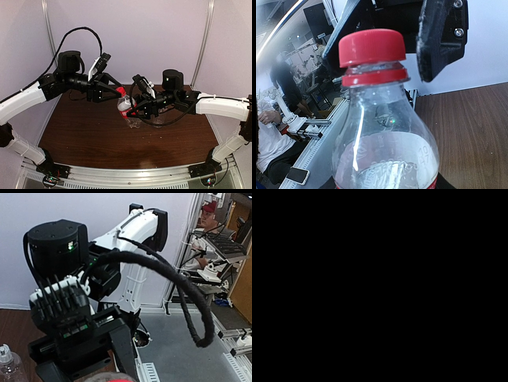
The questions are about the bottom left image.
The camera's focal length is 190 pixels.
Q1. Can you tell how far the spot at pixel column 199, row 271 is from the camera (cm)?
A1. It's about 136.5 cm away.

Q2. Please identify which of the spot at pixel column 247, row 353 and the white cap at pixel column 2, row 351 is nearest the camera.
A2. The white cap at pixel column 2, row 351.

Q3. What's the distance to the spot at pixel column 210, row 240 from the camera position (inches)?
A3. Approximately 26.2 in.

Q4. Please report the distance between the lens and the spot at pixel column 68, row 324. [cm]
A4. The spot at pixel column 68, row 324 sits about 12.9 cm away.

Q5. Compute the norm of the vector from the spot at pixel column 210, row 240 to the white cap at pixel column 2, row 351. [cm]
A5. roughly 74.3 cm

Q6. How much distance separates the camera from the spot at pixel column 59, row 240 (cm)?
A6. It's 17.2 cm away.

